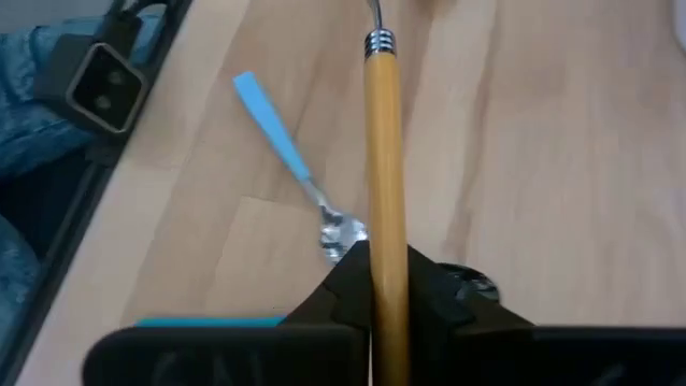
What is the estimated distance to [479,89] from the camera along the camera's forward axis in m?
0.229

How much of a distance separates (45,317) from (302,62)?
228mm

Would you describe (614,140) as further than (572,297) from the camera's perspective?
Yes

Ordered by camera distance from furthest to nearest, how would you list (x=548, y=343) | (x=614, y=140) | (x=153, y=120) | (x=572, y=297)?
(x=153, y=120) > (x=614, y=140) > (x=572, y=297) > (x=548, y=343)

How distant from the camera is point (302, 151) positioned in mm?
226

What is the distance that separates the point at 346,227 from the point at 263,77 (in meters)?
0.126

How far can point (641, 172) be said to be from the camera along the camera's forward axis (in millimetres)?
204

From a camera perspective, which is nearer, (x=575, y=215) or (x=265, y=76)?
(x=575, y=215)

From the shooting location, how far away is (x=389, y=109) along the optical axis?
0.090 metres

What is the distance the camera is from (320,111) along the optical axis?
0.767ft

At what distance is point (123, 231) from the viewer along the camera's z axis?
0.717ft

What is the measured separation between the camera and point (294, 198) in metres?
0.216

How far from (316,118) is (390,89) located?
146 millimetres

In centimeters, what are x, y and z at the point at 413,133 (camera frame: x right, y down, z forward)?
(4.5, -3.8, 22.3)

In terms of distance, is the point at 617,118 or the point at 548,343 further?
the point at 617,118

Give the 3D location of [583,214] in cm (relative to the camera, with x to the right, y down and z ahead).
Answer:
(14.0, 1.2, 19.9)

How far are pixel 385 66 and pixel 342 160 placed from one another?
0.428ft

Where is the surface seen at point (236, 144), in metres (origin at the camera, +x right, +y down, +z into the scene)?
(-0.071, -0.032, 0.231)

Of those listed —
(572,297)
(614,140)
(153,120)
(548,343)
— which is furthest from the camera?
(153,120)

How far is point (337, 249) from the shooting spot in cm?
19.5

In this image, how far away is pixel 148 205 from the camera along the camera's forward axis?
22.3cm

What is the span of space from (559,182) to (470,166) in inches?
2.08

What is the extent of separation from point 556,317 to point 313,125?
0.181 metres
